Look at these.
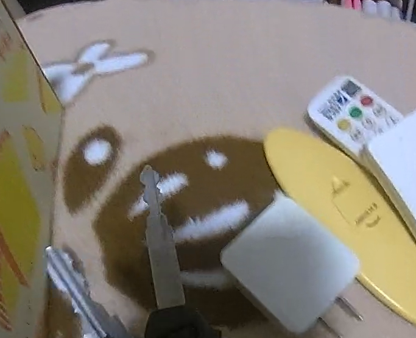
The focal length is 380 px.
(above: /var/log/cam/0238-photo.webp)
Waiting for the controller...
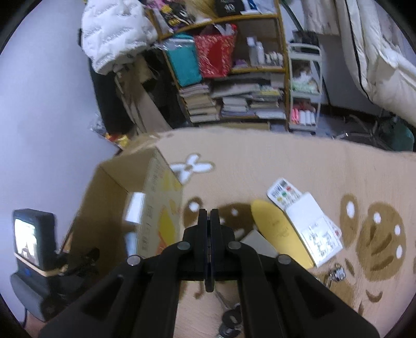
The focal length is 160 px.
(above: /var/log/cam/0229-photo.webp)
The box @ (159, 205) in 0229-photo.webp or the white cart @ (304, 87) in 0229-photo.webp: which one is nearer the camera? box
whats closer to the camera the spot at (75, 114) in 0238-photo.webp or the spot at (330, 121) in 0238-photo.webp spot at (330, 121) in 0238-photo.webp
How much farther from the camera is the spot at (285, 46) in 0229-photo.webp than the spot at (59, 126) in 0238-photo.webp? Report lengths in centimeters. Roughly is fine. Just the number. 31
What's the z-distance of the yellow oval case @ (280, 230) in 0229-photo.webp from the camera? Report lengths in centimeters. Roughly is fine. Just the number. 21
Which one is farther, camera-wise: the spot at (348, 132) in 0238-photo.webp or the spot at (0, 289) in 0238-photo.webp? spot at (348, 132) in 0238-photo.webp
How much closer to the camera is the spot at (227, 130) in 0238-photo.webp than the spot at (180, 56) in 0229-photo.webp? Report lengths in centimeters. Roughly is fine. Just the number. 47
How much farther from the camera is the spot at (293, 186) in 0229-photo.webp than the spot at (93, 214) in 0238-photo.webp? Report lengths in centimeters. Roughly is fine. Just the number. 4
